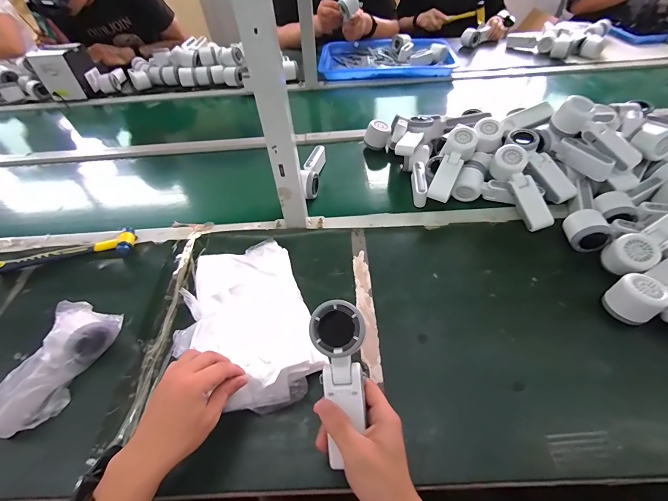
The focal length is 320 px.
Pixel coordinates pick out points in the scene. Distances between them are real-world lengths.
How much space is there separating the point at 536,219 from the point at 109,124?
1433 mm

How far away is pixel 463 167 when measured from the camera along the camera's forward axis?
643 millimetres

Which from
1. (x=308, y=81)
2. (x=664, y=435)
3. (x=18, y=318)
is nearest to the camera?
(x=664, y=435)

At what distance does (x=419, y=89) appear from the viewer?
44.16 inches

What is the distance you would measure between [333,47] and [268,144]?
3.289 ft

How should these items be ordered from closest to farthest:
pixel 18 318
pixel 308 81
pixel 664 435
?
pixel 664 435, pixel 18 318, pixel 308 81

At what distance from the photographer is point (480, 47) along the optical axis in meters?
1.311

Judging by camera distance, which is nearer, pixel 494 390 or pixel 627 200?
pixel 494 390

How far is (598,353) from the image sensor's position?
42.6cm

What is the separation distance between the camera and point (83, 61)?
1.083 meters

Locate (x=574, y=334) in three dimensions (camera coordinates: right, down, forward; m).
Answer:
(0.337, 0.117, 0.453)

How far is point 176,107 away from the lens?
1272mm

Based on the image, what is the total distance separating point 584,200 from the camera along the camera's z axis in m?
0.587

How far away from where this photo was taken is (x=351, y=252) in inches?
22.90

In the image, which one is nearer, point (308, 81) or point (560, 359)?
point (560, 359)

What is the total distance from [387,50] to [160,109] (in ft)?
2.886

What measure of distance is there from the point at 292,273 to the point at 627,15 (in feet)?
5.588

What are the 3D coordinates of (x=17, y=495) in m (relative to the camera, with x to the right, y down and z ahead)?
(-0.365, 0.282, 0.372)

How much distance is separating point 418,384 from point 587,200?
1.510 feet

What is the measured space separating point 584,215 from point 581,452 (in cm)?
36.4

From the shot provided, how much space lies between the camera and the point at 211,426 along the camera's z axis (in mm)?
345

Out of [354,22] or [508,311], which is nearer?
[508,311]

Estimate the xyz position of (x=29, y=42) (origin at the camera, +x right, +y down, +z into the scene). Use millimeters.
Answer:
(-1351, -925, 1436)
